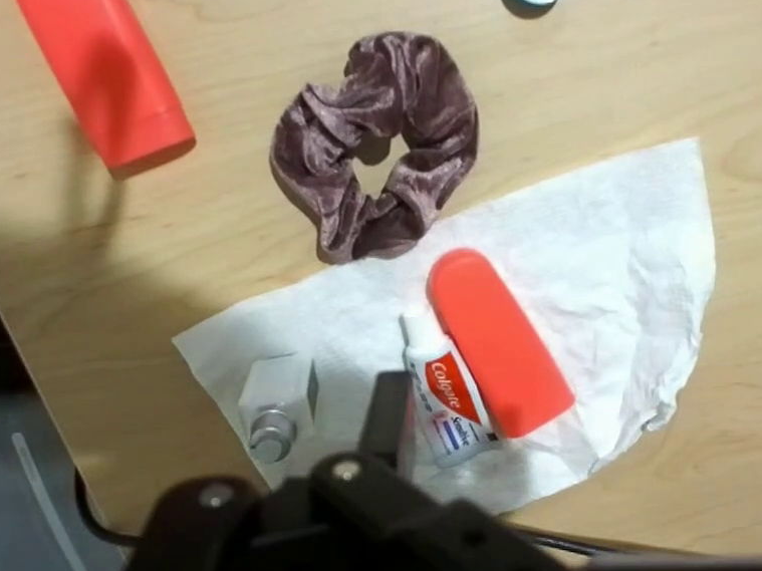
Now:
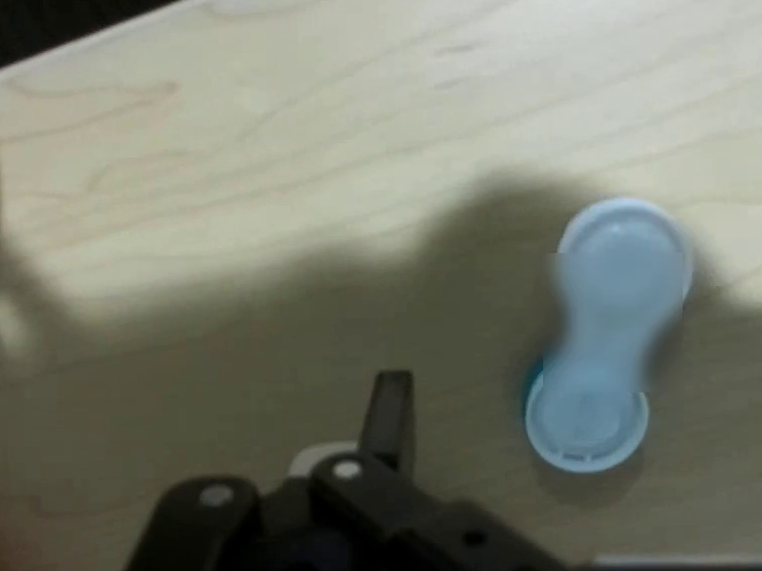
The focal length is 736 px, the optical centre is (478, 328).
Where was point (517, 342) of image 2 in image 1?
out of view
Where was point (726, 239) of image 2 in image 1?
out of view
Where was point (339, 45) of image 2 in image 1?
out of view
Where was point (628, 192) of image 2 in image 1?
out of view
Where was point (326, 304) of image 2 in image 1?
out of view
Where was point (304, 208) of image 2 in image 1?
out of view
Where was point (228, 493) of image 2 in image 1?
on the gripper
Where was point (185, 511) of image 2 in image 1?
on the gripper
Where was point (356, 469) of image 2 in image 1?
on the gripper
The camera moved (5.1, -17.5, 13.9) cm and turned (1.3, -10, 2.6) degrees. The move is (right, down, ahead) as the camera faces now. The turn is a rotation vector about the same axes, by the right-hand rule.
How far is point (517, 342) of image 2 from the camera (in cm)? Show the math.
Same point in image 1: out of view, so can't triangulate
Estimated depth: about 18.7 cm
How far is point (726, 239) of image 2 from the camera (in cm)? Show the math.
Same point in image 1: out of view, so can't triangulate
Estimated depth: about 17.8 cm
